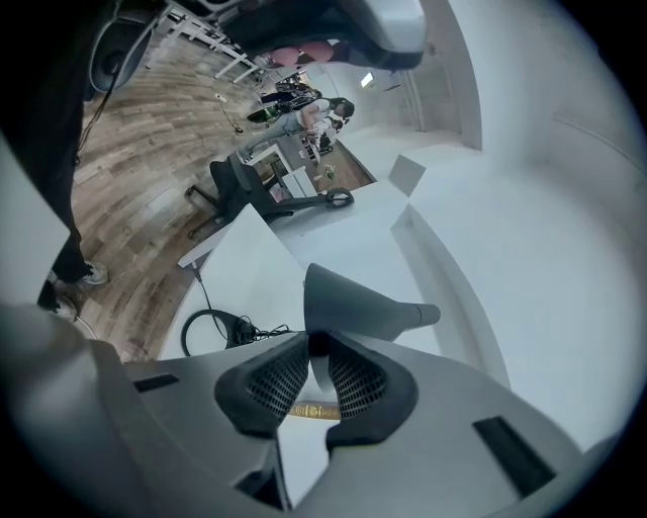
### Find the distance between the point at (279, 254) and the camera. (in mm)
It's roughly 695 millimeters from the lens.

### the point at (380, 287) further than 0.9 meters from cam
no

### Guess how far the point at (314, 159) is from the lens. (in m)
It's about 3.101 meters away.

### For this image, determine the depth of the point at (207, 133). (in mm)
That's 1184 millimeters.

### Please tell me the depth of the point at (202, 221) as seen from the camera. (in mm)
Looks like 1047 millimeters.

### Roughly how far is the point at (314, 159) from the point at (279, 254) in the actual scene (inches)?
127.9 inches

